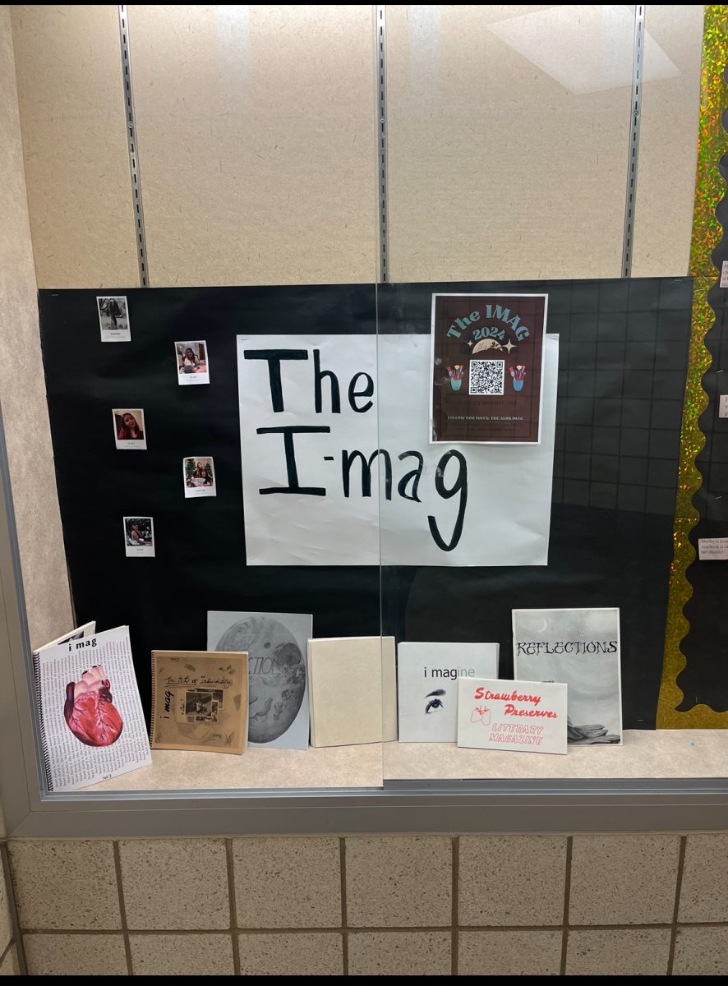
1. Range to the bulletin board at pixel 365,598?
The camera is separated from the bulletin board at pixel 365,598 by 1.4 m.
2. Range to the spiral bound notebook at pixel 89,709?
The camera is separated from the spiral bound notebook at pixel 89,709 by 1.3 m.
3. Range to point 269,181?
The camera is separated from point 269,181 by 1.3 m.
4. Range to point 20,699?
The camera is separated from point 20,699 by 1.2 m.
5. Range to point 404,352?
The camera is separated from point 404,352 by 1.2 m.
